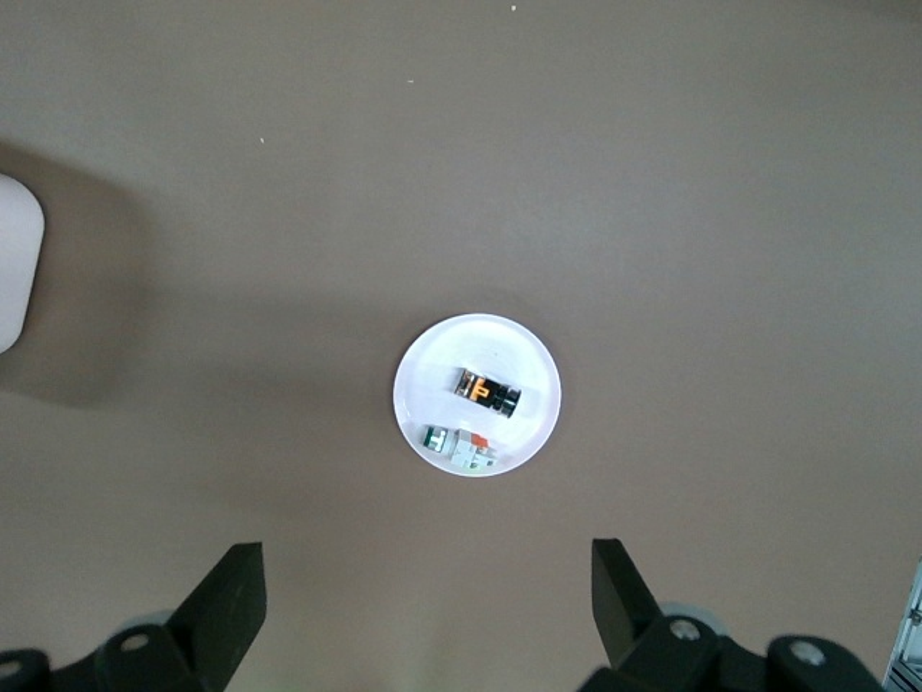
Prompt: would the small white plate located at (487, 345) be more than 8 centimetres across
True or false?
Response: True.

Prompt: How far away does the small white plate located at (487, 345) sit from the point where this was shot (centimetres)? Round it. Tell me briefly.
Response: From the lens, the small white plate located at (487, 345) is about 62 centimetres away.

